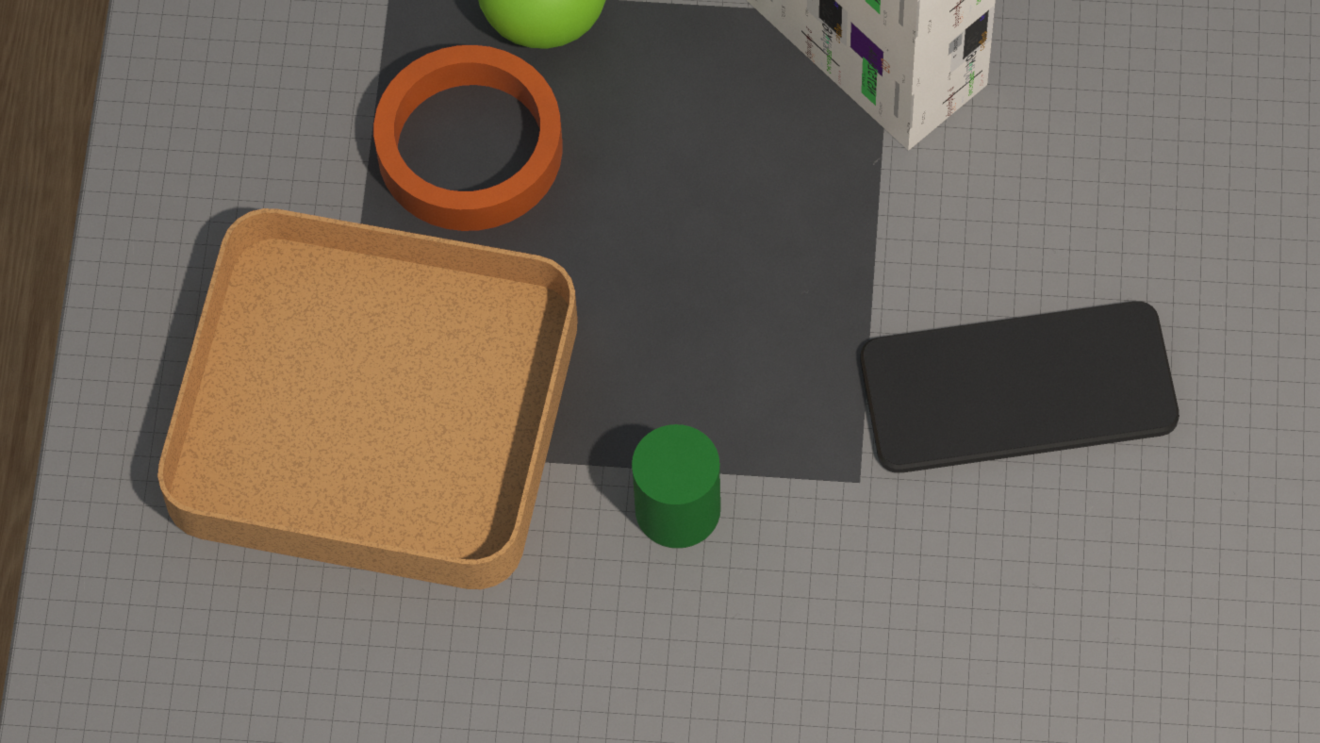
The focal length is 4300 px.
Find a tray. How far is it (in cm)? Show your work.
Position in the image: (370, 398)
Opposite edges: (187, 363), (551, 431)
Size in pixels = √((551 - 187)² + (431 - 363)²) = 370 px
True size ≈ 18.9 cm
Depth = focal length · true size / size in pixels = 4300 · 18.9 / 370 = 219.6 cm
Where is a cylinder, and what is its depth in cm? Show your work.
Position in the image: (676, 486)
Opposite edges: (633, 489), (720, 483)
Size in pixels = √((720 - 633)² + (489 - 483)²) = 87 px
True size ≈ 4.2 cm
Depth = focal length · true size / size in pixels = 4300 · 4.2 / 87 = 207.6 cm
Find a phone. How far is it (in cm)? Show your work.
Position in the image: (1018, 387)
Opposite edges: (869, 408), (1168, 365)
Size in pixels = √((1168 - 869)² + (408 - 365)²) = 302 px
True size ≈ 15.3 cm
Depth = focal length · true size / size in pixels = 4300 · 15.3 / 302 = 217.8 cm
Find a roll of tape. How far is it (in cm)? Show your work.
Position in the image: (456, 74)
Opposite edges: (377, 156), (559, 119)
Size in pixels = √((559 - 377)² + (156 - 119)²) = 186 px
True size ≈ 9.6 cm
Depth = focal length · true size / size in pixels = 4300 · 9.6 / 186 = 221.9 cm
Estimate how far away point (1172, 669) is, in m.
2.113
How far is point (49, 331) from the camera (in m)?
3.179
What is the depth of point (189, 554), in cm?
215.1
